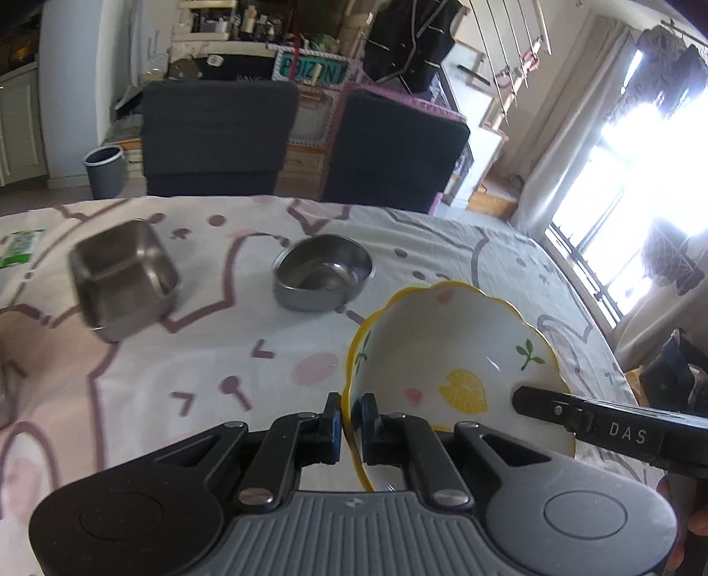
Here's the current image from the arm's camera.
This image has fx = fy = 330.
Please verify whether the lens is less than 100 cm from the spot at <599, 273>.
nope
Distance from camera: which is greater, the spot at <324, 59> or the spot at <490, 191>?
the spot at <490, 191>
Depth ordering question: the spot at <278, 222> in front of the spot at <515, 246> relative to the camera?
yep
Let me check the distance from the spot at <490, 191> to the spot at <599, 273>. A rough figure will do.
113 cm
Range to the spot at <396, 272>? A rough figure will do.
44 cm
